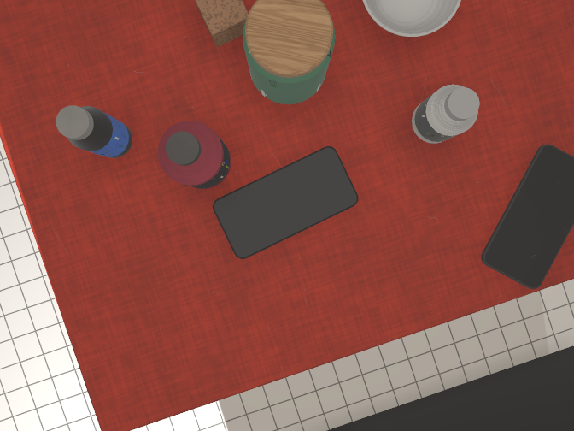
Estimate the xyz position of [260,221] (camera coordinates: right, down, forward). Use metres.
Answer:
(-0.029, 0.007, 0.629)

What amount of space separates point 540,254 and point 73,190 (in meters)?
0.535

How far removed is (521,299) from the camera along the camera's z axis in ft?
4.272

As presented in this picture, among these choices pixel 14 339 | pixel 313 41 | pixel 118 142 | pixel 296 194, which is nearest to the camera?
pixel 313 41

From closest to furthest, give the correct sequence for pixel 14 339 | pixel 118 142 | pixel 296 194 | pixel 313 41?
pixel 313 41 → pixel 118 142 → pixel 296 194 → pixel 14 339

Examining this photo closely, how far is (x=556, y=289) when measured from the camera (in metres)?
1.302

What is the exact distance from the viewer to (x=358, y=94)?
2.089ft

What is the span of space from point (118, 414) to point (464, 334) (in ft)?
2.956

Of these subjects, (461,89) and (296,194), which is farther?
(296,194)

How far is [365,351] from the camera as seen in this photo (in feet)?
4.267

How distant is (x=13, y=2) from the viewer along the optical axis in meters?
0.633

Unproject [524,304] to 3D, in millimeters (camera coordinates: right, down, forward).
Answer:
(554, 209, 1302)

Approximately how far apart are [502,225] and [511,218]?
1.2cm

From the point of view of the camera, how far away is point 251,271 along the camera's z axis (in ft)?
2.091

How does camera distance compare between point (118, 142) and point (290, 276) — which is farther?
point (290, 276)

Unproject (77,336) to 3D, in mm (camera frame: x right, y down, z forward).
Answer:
(-239, 138, 637)

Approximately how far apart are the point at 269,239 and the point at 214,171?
0.122 m

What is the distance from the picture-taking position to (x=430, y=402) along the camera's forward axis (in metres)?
1.263

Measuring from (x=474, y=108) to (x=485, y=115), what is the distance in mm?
118

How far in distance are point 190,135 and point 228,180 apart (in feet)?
0.458

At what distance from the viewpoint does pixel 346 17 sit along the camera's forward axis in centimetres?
63.6

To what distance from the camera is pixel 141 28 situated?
0.635 meters
